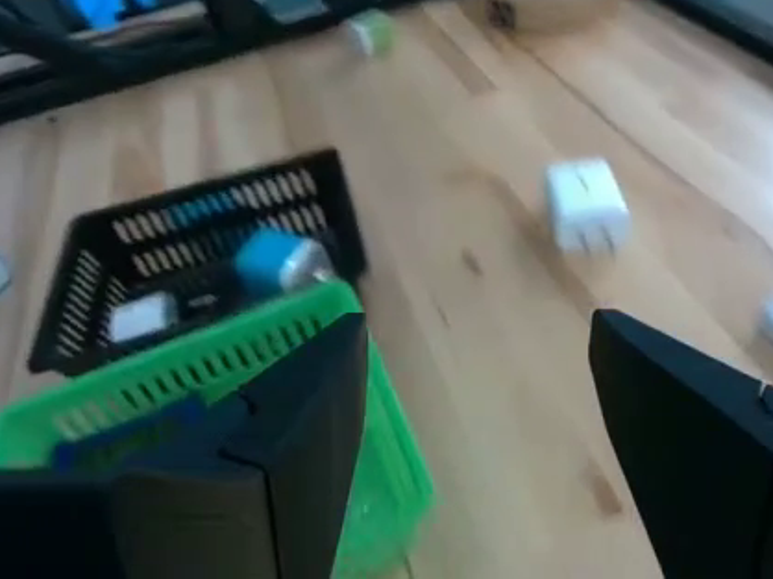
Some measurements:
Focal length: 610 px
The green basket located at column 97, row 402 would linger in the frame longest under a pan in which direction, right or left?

Left.

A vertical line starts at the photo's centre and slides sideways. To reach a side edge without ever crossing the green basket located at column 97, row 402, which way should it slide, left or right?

Right.

